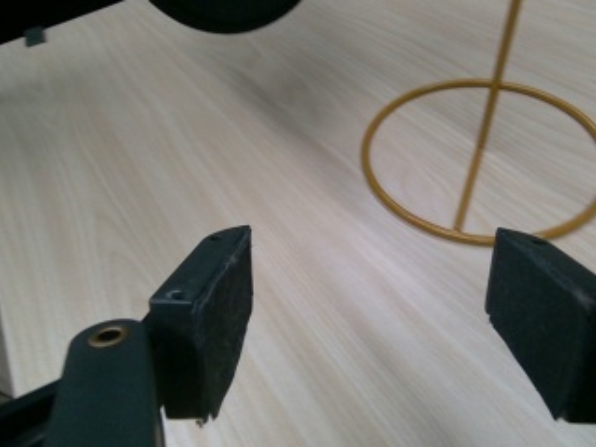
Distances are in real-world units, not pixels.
1. From pixel 501,256, how far is pixel 226,131? Tell me briefly.
About 0.265 m.
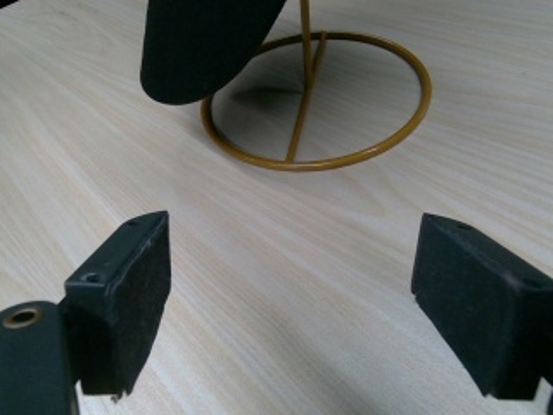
2. From pixel 253,61, how far is pixel 99,367? Tell me briefly.
About 0.292 m.
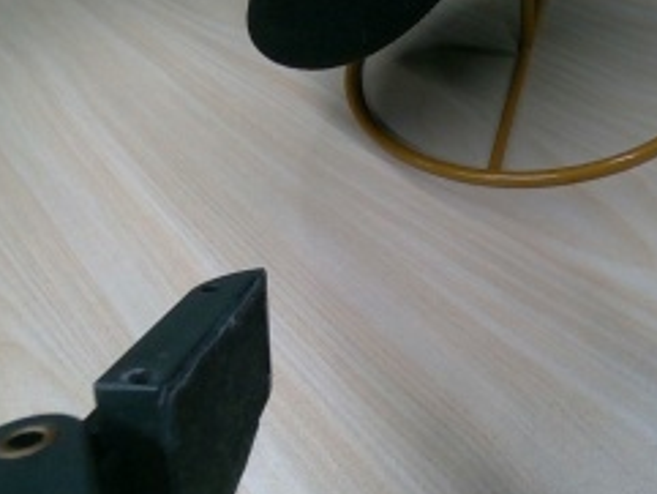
3. From pixel 552,331, how far is pixel 4,197? Tell me briefly.
About 0.237 m.
